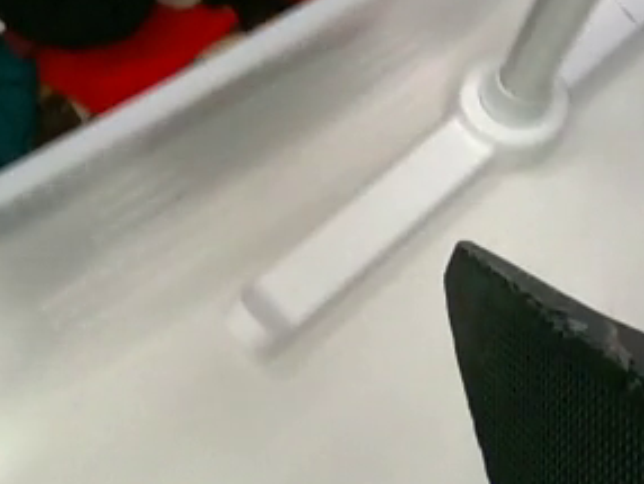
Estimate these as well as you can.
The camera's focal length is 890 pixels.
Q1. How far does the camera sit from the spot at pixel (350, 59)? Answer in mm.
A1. 495

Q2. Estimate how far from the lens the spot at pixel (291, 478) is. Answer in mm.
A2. 410

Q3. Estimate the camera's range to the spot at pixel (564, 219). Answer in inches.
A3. 18.3

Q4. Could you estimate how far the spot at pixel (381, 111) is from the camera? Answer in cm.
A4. 48.4

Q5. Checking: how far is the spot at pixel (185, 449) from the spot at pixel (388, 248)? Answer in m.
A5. 0.134

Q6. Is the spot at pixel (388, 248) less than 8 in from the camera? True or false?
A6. False.

